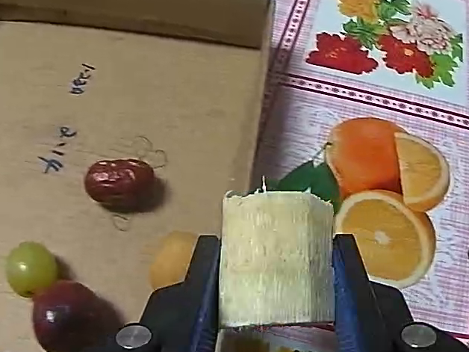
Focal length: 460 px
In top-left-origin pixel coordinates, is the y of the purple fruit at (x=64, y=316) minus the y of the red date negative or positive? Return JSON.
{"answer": "positive"}
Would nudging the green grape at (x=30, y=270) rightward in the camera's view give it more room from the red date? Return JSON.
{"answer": "no"}
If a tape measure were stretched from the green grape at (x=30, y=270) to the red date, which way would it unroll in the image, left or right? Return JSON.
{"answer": "right"}
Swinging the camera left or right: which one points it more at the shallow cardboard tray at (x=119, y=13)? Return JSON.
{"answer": "left"}
